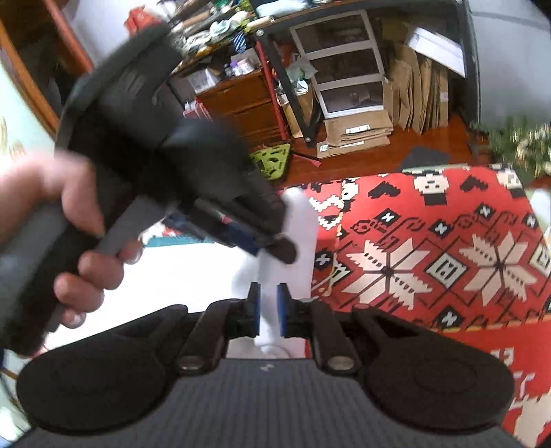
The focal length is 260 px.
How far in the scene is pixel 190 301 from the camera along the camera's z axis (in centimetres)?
30.5

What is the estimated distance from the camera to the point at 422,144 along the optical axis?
1016mm

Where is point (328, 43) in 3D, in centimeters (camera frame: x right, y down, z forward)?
(35.2, -103.1, 113.8)

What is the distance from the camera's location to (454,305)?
0.587 feet

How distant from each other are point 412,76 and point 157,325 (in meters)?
1.332

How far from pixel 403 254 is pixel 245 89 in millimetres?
1393

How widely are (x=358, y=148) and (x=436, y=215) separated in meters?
1.044

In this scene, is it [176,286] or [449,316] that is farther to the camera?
[176,286]

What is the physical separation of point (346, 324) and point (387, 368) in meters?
0.031

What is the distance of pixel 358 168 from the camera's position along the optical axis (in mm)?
1103

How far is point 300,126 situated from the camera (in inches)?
50.39

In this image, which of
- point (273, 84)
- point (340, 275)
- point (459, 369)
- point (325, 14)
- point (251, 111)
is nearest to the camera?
point (459, 369)

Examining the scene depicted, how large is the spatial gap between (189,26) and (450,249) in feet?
5.950

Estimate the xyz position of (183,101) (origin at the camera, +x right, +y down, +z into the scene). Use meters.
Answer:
(-0.714, -1.079, 1.942)

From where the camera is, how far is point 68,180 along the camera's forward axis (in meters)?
0.086

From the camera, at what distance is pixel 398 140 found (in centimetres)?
111.0

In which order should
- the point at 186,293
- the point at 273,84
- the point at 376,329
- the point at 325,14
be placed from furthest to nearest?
the point at 273,84 → the point at 325,14 → the point at 186,293 → the point at 376,329

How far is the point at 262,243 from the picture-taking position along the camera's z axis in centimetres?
17.9

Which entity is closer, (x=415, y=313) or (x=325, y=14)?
(x=415, y=313)

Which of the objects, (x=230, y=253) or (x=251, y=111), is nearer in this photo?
(x=230, y=253)

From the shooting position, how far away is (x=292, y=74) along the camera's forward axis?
1.222m

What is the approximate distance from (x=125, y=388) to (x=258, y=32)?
126.4 cm

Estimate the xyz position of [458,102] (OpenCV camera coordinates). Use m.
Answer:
(1.029, -0.659, 0.952)
